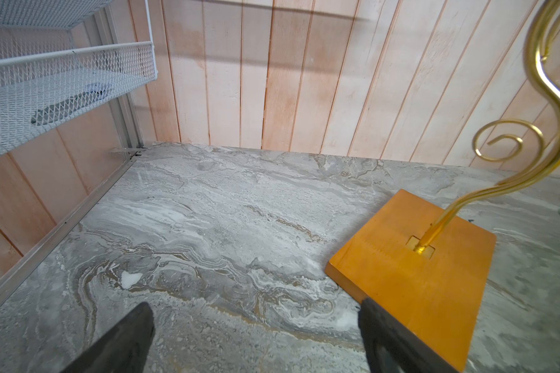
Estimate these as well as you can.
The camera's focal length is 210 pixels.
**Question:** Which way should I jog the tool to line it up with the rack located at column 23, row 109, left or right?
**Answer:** left

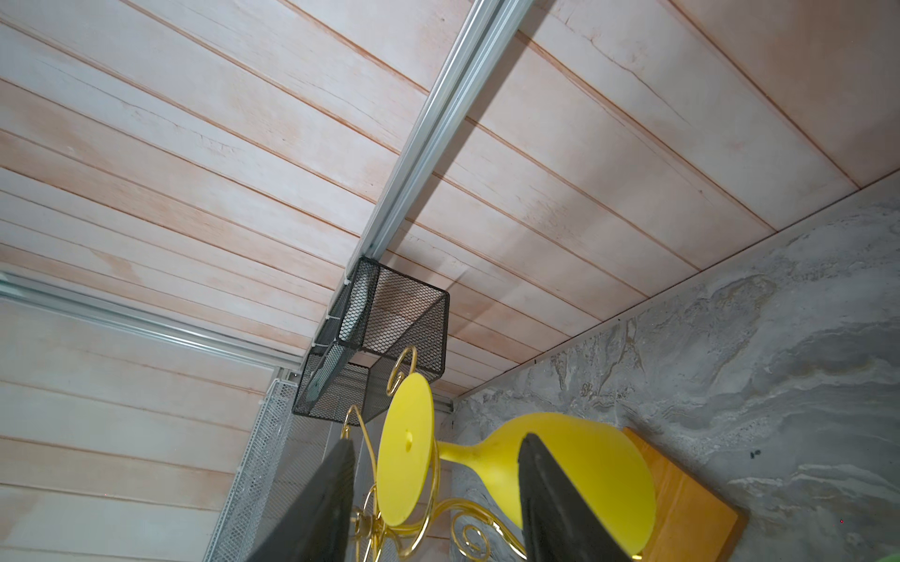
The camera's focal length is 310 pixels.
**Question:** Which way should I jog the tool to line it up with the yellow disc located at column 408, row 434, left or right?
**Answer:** left

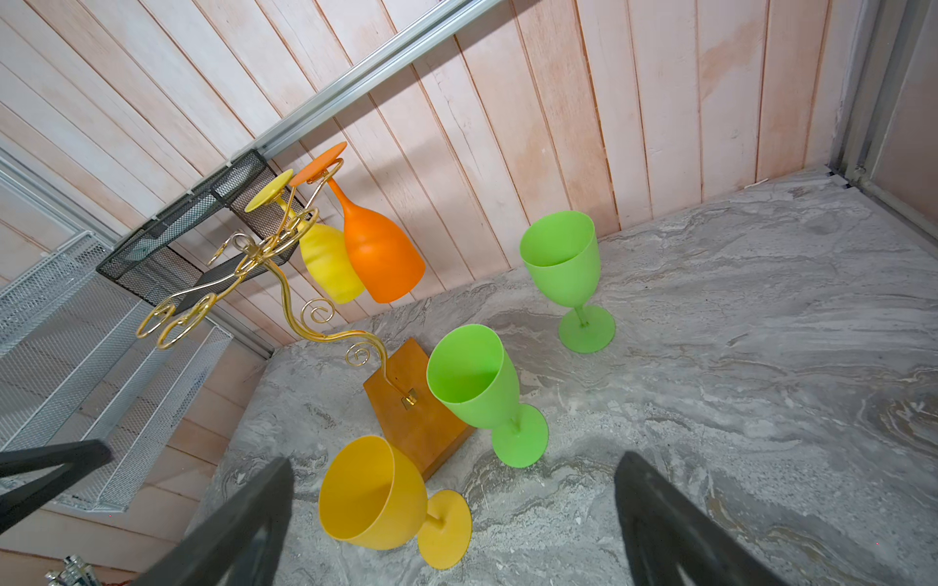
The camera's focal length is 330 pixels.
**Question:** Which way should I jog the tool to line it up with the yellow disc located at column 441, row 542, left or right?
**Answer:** left

